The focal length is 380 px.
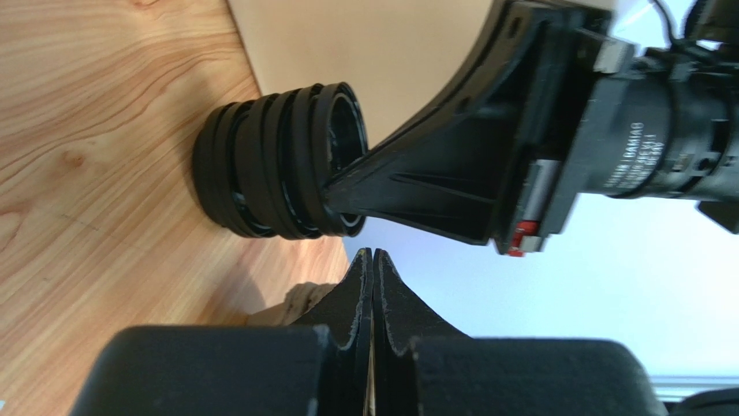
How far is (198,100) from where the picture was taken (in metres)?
0.237

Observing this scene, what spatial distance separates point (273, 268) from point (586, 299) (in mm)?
528

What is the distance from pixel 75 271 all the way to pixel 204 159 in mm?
87

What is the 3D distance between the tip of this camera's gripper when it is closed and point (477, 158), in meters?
0.066

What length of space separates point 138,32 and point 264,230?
0.124 m

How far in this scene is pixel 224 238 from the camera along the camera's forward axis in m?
0.252

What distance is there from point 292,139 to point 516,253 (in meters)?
0.123

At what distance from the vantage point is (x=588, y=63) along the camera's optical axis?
0.124 meters

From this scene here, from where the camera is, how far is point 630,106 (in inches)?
5.63

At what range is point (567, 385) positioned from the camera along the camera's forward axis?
0.099 feet

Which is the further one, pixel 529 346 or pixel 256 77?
pixel 256 77

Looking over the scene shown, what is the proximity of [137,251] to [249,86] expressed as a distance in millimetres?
171

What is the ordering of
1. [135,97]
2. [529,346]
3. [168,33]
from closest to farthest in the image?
[529,346], [135,97], [168,33]

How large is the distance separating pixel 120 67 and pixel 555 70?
0.642ft

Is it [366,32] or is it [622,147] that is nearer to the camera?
[622,147]

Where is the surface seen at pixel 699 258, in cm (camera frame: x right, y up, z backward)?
(47.0, -6.8, -53.7)

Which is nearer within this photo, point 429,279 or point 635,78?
point 635,78

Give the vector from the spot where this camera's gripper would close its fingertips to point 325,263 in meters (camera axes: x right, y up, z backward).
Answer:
(-0.056, -0.041, -0.289)

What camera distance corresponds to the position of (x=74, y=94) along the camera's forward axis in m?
0.157

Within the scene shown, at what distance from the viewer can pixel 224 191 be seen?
0.210m

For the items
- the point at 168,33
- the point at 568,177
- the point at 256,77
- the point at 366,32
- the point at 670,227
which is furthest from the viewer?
the point at 670,227

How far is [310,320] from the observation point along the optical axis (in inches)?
3.08

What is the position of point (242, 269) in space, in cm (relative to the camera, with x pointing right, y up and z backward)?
(-9.6, -4.2, -27.1)

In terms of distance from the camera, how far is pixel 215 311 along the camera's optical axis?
9.29 inches

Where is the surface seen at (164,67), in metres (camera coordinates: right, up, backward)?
(-0.119, 0.081, -0.210)

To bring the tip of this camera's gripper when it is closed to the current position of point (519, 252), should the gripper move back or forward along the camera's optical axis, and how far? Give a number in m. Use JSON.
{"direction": "forward", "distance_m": 0.019}

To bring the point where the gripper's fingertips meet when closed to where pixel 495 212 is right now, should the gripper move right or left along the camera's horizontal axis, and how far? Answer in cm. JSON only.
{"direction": "right", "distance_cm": 5.5}
